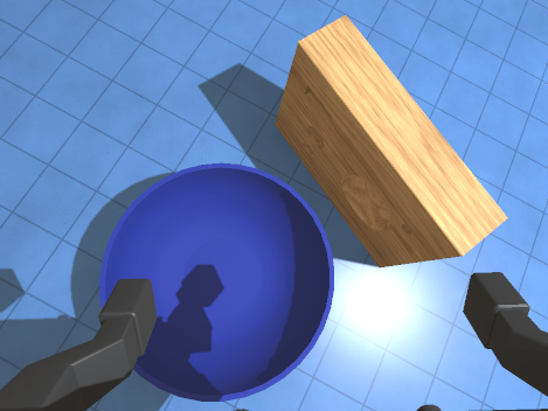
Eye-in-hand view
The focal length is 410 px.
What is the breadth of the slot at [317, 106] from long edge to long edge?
1.3 cm
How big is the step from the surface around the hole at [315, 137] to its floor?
0.4 cm
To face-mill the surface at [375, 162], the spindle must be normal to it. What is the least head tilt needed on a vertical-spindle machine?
90°
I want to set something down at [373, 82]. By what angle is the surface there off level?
0°
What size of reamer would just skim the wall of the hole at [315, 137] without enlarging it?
1.7 cm
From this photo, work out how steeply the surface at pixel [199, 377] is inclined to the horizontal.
67°
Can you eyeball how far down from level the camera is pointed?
77°
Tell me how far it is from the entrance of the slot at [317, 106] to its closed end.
0.5 cm
